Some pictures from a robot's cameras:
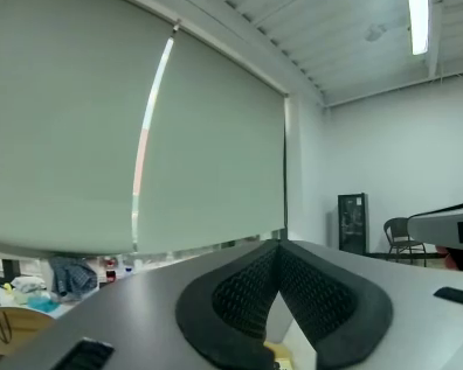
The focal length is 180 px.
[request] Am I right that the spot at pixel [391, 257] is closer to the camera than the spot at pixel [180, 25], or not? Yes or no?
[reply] no
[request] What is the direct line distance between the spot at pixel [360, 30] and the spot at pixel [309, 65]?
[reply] approximately 0.85 m
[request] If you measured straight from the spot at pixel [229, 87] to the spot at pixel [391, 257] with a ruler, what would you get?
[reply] approximately 3.09 m
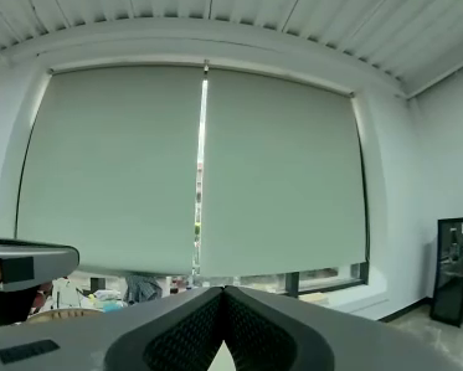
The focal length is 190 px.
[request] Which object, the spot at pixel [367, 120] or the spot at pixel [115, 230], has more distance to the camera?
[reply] the spot at pixel [367, 120]
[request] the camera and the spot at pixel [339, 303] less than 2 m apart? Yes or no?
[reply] yes
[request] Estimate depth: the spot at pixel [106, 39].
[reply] approximately 1.28 m
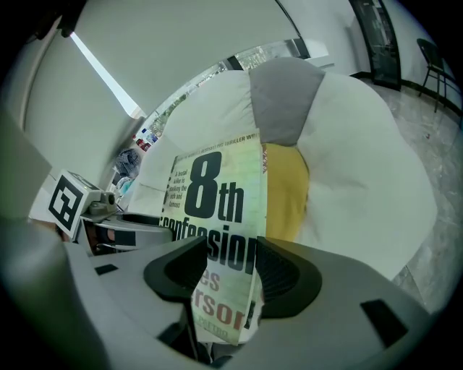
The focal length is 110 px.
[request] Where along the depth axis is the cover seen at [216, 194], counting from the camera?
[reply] approximately 0.12 m
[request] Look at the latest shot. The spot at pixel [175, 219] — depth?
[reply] approximately 0.13 m
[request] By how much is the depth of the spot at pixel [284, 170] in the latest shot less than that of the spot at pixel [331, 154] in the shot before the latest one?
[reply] 1.51 m
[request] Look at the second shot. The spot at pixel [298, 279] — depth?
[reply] approximately 1.46 m
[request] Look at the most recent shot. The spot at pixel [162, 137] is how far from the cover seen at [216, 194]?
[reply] approximately 0.50 m
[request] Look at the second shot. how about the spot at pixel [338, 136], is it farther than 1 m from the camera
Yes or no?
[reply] yes
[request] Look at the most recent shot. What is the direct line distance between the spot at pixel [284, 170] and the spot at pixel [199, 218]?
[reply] approximately 0.18 m
